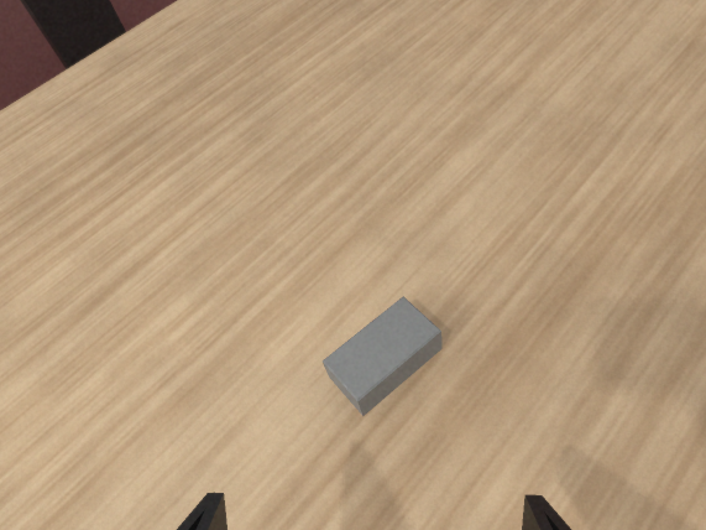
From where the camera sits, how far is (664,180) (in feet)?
0.996

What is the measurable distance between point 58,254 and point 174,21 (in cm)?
25.9

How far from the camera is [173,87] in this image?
0.427 meters

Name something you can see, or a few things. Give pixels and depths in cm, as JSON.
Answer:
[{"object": "block", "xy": [383, 354], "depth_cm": 24.4}]

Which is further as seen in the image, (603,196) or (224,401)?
(603,196)

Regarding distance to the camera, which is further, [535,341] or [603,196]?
[603,196]

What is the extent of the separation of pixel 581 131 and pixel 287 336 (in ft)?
0.725

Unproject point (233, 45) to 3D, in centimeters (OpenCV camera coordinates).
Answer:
(-10.0, -18.3, 45.0)

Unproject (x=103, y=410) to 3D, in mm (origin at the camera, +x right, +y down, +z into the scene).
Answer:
(-127, 74, 272)

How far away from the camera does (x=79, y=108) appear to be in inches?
16.90

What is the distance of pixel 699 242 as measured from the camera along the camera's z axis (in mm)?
277

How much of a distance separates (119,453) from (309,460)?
0.094 metres

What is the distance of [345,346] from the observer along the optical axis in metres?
0.250

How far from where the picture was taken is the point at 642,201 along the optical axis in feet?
0.976

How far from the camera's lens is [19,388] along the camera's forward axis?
28.7cm

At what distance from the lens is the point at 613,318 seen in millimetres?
260

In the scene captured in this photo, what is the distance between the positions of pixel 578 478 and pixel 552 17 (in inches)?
13.26
